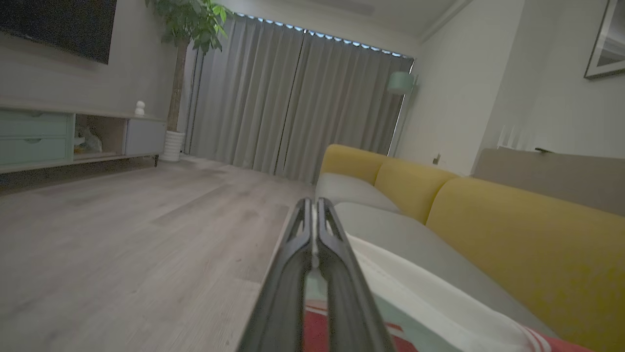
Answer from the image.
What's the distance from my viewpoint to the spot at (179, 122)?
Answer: 328.2 cm.
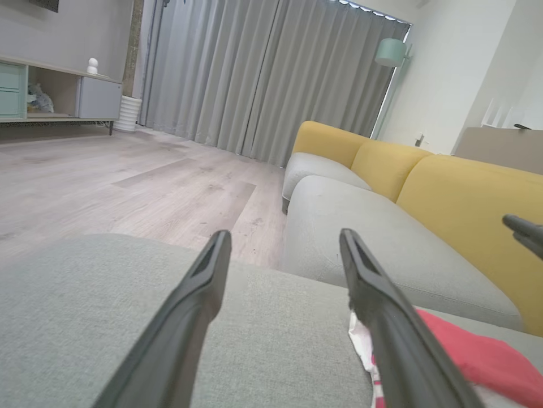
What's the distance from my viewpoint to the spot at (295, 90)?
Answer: 348.4 cm.
